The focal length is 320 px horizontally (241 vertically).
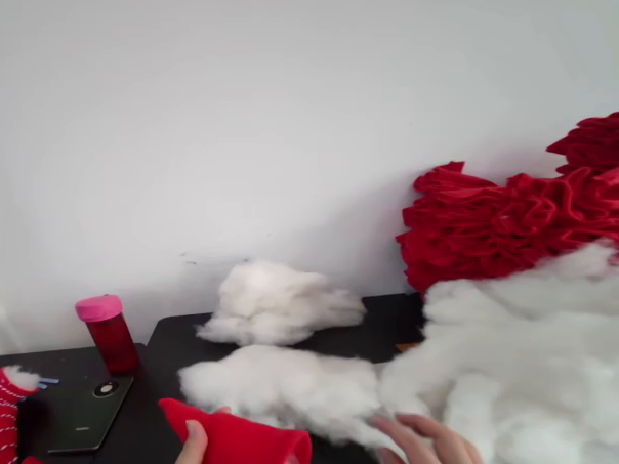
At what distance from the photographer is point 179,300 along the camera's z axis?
2.394 ft

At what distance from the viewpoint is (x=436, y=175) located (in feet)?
2.38

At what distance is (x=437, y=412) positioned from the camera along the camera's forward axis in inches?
15.26

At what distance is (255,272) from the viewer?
564 millimetres

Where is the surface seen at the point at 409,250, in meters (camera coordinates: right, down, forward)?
(0.189, 0.056, 0.712)

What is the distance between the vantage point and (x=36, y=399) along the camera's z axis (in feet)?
1.40

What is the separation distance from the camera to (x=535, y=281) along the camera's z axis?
481 millimetres

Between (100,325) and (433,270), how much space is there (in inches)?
25.15

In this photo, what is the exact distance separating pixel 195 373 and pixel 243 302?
181mm

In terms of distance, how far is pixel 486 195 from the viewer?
1.942ft

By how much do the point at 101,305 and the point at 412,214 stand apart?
651 millimetres

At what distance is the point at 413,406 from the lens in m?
0.39

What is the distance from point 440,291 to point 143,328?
2.115ft

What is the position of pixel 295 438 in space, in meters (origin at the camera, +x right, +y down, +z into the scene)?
(-0.010, 0.214, 0.233)

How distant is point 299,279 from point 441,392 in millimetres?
295

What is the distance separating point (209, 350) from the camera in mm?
590

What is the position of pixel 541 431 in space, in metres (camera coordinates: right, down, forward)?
(0.232, 0.276, 0.369)
